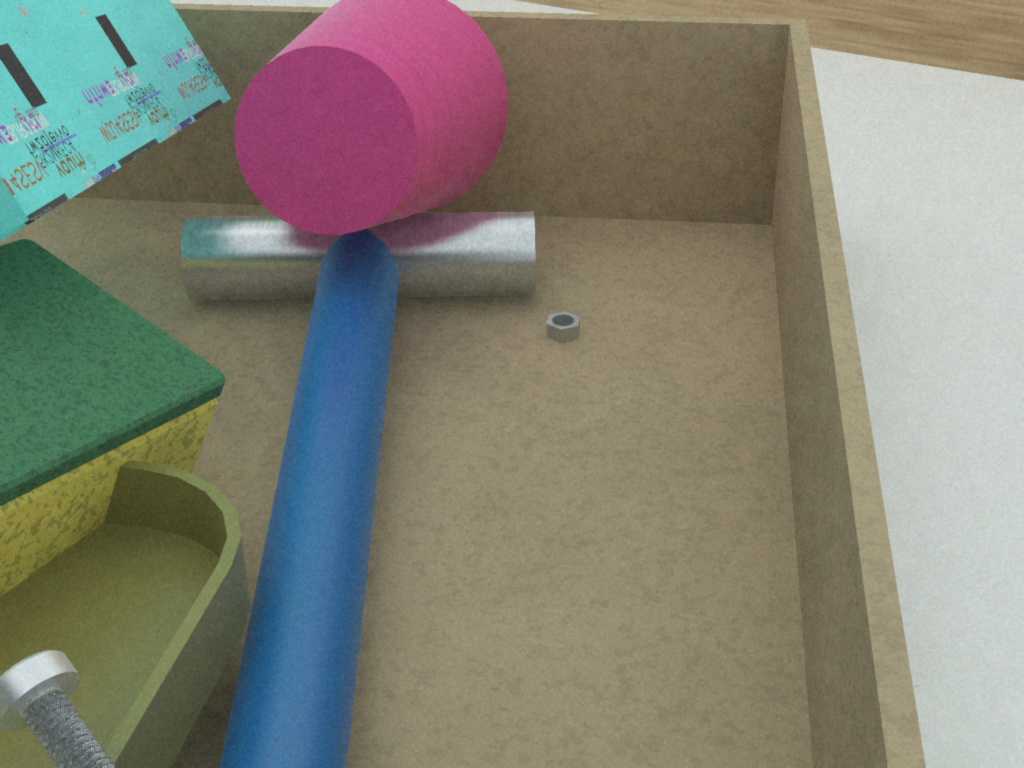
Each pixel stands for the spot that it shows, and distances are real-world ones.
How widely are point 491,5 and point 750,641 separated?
0.465m

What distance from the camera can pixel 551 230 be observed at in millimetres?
523

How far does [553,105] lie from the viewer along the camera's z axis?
50.9 centimetres

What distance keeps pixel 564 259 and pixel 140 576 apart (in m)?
0.218

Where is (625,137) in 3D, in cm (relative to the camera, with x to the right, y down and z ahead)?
(3.9, -8.4, 51.3)

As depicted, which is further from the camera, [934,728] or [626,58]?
[626,58]

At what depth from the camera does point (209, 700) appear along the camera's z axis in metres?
0.331

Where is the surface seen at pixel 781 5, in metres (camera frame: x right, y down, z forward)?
(0.130, -0.182, 0.723)

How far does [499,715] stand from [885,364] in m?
0.187

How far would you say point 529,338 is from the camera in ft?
1.512

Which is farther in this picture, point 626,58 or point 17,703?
point 626,58

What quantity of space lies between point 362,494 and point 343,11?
16.8 cm

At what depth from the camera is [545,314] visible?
0.473 meters

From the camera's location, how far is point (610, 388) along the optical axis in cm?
43.7

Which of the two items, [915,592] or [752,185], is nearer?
[915,592]

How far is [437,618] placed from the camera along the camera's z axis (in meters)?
0.353

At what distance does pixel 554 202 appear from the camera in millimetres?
529
